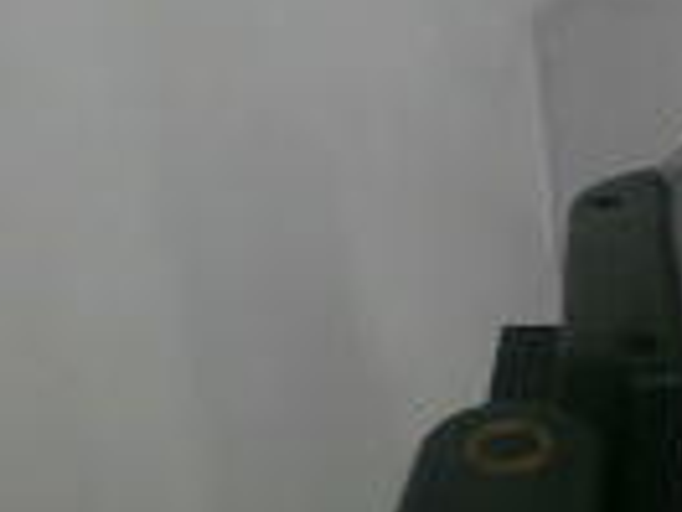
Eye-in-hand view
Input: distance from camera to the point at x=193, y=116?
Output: 16.8 cm
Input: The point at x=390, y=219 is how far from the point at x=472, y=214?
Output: 1.2 cm
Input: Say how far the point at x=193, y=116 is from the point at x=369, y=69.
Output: 2.6 cm
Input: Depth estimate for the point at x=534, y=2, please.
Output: 17.5 cm
